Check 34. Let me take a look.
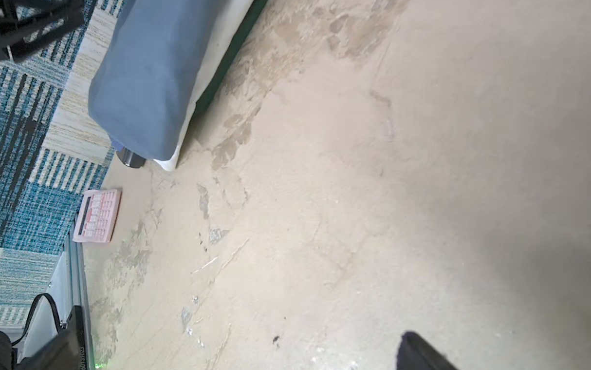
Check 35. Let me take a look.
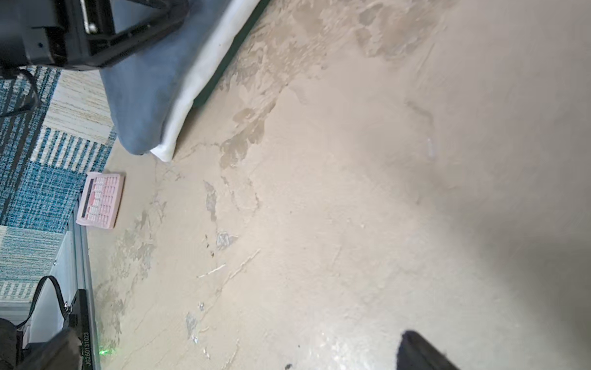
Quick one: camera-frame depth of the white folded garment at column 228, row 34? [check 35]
258 millimeters
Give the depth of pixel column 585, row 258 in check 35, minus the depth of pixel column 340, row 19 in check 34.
-102 millimeters
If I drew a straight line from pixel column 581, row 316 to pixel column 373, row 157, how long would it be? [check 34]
96 millimeters
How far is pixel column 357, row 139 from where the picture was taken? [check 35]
191 millimeters
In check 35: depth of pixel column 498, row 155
146 millimeters
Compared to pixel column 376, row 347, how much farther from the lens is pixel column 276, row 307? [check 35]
43 millimeters
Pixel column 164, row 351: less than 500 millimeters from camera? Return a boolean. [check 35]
True
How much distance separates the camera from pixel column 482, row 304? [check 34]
145 millimeters
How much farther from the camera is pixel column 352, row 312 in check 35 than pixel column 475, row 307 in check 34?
28 millimeters
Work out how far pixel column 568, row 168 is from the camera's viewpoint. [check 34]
137 millimeters
